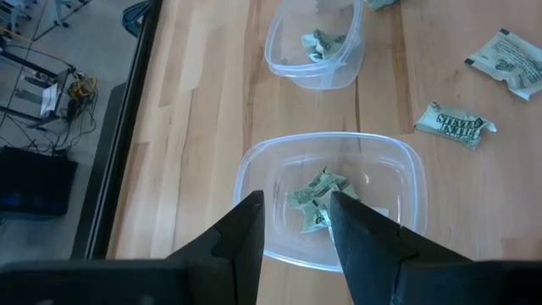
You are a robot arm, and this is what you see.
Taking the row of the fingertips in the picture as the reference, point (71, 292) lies below it.
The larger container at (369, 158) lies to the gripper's right.
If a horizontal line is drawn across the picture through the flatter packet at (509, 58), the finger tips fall below it.
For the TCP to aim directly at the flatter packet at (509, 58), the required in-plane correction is 6.3 in to the right and 2.1 in up.
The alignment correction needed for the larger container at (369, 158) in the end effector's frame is 2.8 in to the right and 1.1 in down.
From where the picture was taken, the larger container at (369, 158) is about 9.2 in away.
